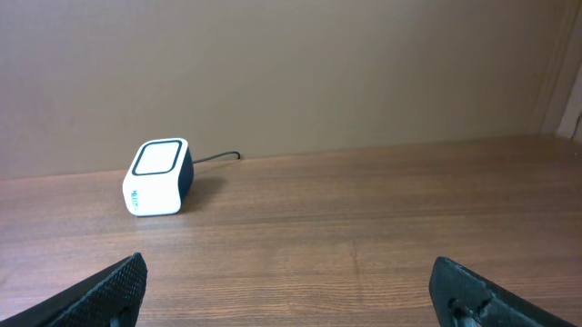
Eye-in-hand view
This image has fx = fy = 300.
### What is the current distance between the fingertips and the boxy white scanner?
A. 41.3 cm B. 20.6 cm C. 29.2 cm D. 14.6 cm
A

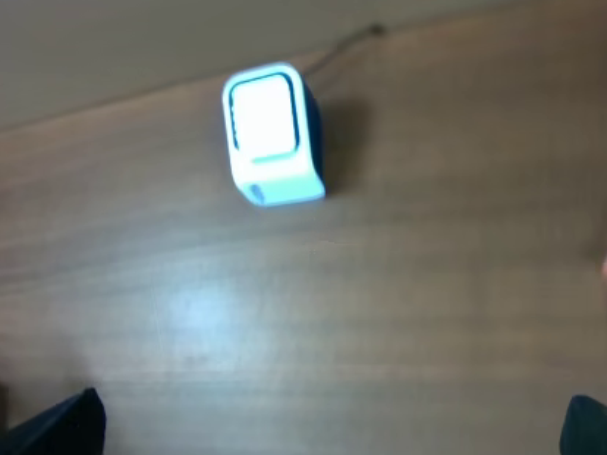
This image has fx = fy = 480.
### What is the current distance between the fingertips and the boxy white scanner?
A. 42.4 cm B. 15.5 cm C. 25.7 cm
A

